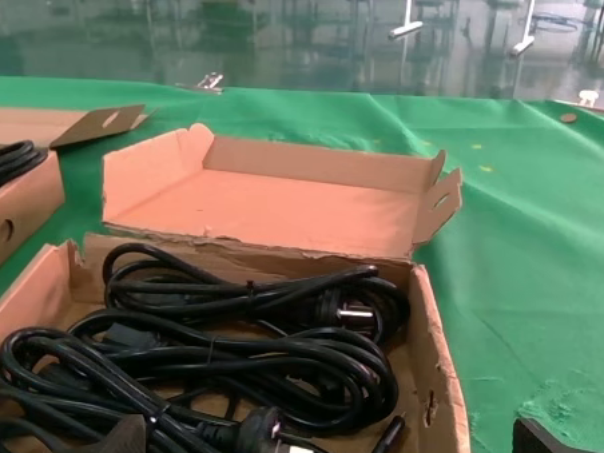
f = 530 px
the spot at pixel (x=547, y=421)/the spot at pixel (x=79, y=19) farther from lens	The spot at pixel (x=79, y=19)
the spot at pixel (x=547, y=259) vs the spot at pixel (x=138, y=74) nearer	The spot at pixel (x=547, y=259)
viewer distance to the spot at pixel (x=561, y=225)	442 millimetres
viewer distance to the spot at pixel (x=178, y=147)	497 millimetres
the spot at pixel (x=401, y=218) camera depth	441 millimetres
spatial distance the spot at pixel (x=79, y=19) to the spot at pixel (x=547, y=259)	4467 millimetres
